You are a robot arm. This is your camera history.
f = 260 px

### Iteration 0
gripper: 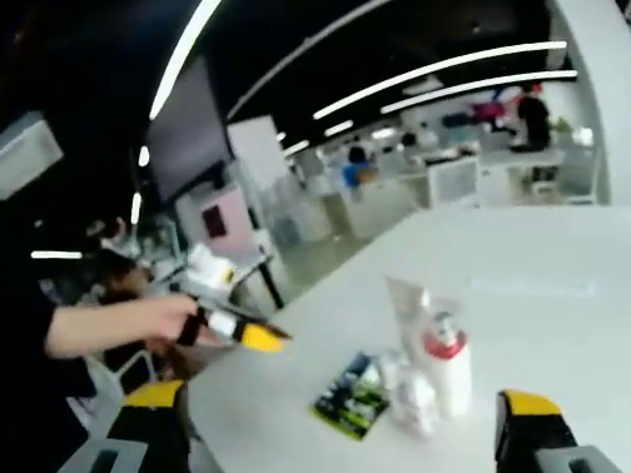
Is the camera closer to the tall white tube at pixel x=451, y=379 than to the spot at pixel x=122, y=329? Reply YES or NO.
YES
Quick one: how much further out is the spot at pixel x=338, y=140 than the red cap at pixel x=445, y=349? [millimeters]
by 4946 millimetres

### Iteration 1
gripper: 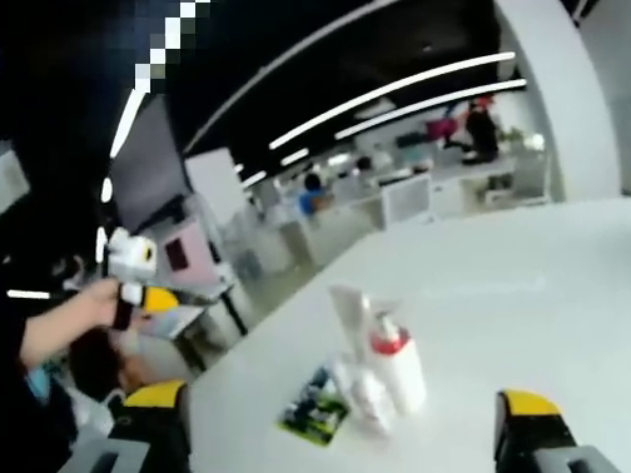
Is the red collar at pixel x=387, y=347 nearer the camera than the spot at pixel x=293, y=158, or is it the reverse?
The red collar at pixel x=387, y=347 is nearer.
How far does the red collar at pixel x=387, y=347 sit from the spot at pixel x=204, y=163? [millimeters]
Estimated: 4879 millimetres.

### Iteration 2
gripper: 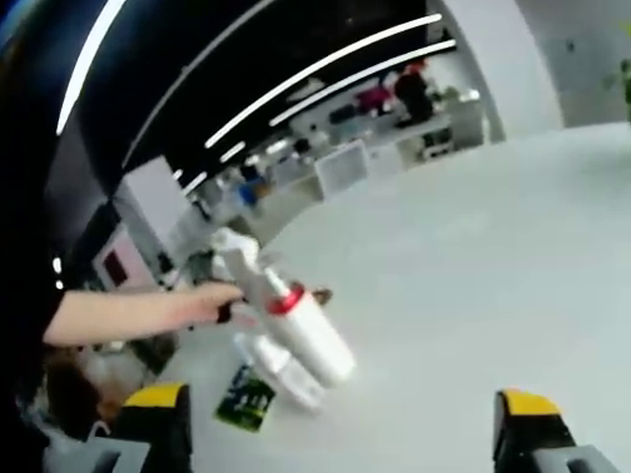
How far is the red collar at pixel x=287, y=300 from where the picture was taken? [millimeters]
I'd say 238 millimetres.
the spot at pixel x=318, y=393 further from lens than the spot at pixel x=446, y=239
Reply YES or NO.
NO
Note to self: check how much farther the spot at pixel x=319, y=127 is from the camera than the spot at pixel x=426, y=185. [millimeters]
Around 3843 millimetres, I think.

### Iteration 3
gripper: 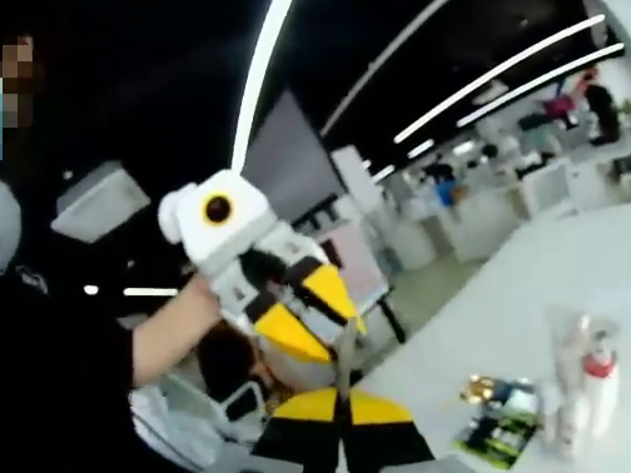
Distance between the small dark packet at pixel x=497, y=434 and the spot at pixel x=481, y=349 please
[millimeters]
Roughly 236 millimetres in a straight line.
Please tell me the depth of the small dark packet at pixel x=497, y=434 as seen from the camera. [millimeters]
It's roughly 222 millimetres from the lens.
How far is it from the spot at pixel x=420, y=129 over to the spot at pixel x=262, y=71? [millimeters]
~3962 millimetres
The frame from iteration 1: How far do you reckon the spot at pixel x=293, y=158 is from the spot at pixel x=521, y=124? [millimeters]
It's about 4497 millimetres.
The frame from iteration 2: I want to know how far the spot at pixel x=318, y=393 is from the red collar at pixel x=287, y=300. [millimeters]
My estimate is 109 millimetres.
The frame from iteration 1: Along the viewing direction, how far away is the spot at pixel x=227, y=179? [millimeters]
Looks like 4613 millimetres.
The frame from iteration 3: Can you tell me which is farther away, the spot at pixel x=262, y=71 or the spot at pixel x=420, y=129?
The spot at pixel x=420, y=129 lies farther out.
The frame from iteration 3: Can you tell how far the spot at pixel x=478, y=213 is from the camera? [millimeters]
Around 2342 millimetres.
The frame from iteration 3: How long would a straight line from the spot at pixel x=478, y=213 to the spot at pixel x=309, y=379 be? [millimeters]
About 2232 millimetres, straight-line.
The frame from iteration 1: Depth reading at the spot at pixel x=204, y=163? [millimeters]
Roughly 4411 millimetres.
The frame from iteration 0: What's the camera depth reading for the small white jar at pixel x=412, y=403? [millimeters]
The small white jar at pixel x=412, y=403 sits about 217 millimetres away.
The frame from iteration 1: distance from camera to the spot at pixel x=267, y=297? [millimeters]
Roughly 3075 millimetres from the viewpoint.
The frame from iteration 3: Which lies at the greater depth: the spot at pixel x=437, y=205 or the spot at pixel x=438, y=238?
The spot at pixel x=438, y=238 is further.
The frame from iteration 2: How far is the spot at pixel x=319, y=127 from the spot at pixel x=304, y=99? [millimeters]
They're about 652 millimetres apart.
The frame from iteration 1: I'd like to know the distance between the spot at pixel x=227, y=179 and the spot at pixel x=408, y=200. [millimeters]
3670 millimetres
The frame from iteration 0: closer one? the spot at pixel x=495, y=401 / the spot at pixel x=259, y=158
It looks like the spot at pixel x=495, y=401 is nearer.
